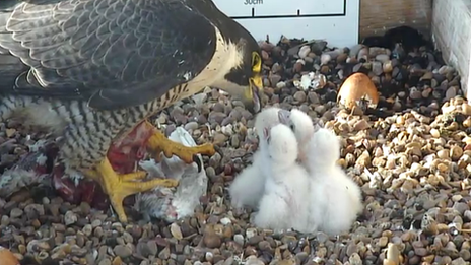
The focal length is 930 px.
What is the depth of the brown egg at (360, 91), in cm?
345.1
